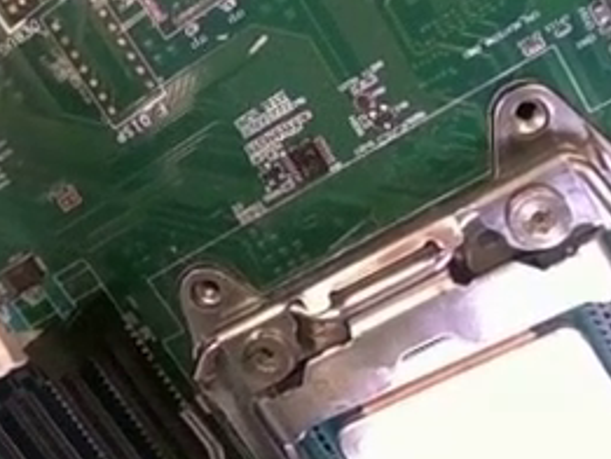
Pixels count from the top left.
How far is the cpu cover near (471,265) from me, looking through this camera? About 14.0 centimetres.
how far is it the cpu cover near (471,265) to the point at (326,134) About 2.9 centimetres.
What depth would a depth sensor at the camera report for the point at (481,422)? About 14.4 centimetres.
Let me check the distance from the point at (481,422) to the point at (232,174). About 5.4 centimetres.
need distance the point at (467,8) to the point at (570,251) About 3.7 centimetres.
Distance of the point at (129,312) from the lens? About 15.4 centimetres.
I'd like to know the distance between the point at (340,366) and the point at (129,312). About 3.7 centimetres.
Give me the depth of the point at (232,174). About 14.4 centimetres.
